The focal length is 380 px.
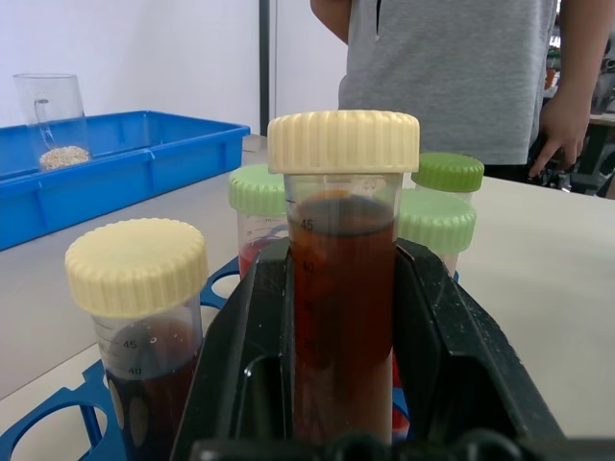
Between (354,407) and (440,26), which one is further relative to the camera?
(440,26)

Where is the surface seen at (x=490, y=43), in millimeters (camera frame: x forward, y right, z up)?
(632, 309, 319)

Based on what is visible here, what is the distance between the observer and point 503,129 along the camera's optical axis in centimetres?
67.1

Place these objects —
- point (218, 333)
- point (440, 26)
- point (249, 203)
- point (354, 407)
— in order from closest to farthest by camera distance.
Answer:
point (218, 333)
point (354, 407)
point (249, 203)
point (440, 26)

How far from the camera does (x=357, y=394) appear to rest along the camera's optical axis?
0.086 metres

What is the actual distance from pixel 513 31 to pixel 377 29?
9.28 inches

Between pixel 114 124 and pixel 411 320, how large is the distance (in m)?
0.674

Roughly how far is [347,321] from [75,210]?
0.379 metres

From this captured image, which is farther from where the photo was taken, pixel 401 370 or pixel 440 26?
pixel 440 26

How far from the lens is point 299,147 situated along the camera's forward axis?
7.2cm

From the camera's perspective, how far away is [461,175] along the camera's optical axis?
7.42 inches

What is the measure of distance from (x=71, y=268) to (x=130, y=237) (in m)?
0.017

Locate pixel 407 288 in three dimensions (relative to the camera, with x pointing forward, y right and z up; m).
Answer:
(0.075, 0.020, -0.011)

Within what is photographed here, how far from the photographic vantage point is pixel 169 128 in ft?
2.164

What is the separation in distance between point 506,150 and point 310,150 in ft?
2.357

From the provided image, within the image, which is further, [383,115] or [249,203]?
[249,203]

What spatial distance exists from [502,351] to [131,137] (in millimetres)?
703

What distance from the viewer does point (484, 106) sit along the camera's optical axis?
2.196ft

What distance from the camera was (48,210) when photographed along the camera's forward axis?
0.349 meters

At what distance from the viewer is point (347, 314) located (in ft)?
0.263

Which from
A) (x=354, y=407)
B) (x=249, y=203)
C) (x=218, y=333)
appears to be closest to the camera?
(x=218, y=333)

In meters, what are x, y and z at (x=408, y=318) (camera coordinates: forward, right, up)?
(0.073, 0.020, -0.017)

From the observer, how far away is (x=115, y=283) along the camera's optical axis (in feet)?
0.300
